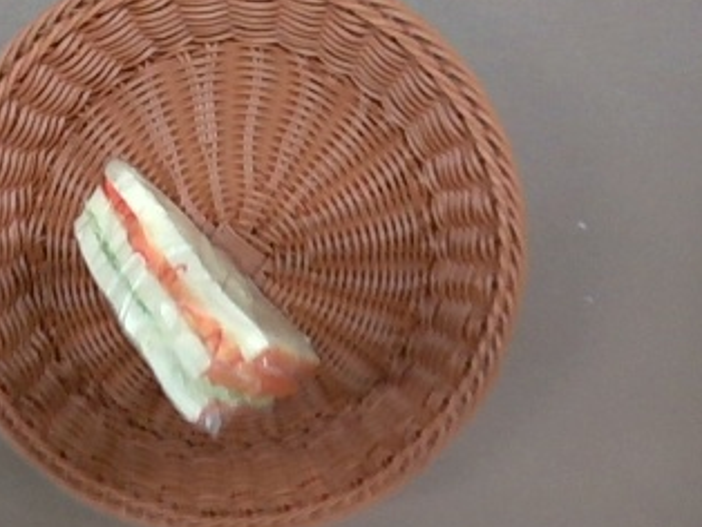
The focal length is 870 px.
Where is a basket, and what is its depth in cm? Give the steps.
Position in the image: (363, 110)
Edges: (46, 469), (411, 14)
Size in the image = sqrt((411 - 46)^2 + (469 - 14)^2) = 583 px
True size ≈ 28.8 cm
Distance = focal length * true size / size in the image = 870 * 28.8 / 583 = 43.0 cm
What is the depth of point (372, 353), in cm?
48.8
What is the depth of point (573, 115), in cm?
46.1
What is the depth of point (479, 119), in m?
0.410
